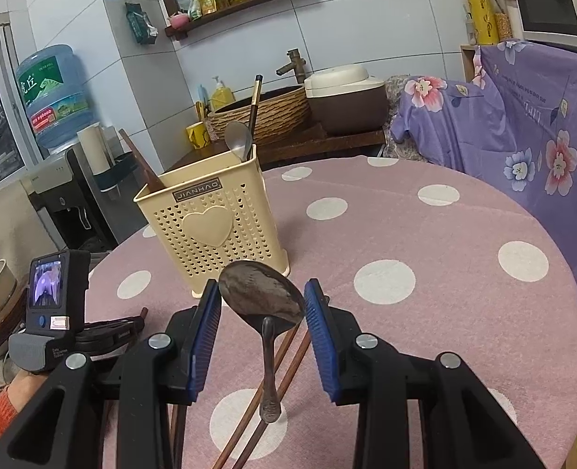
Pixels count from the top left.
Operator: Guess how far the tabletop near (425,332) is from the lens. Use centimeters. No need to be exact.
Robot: about 23cm
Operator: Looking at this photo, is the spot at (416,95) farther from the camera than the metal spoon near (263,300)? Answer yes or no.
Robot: yes
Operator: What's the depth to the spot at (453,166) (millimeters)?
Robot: about 676mm
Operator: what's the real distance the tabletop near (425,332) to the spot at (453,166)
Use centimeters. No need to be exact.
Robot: about 61cm
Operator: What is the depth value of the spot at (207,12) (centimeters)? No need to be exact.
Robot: about 89cm
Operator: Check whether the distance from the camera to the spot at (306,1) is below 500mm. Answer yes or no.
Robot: no
